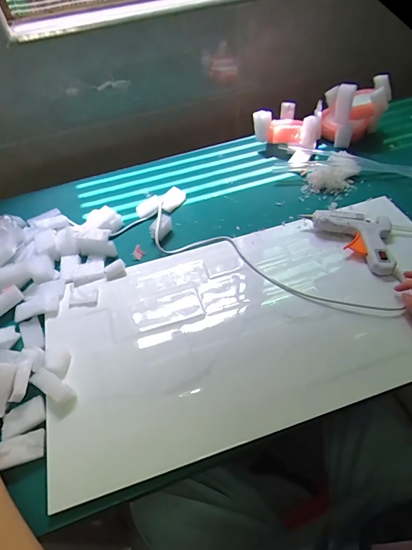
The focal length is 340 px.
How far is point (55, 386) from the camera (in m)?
0.41
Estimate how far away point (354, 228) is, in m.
0.52
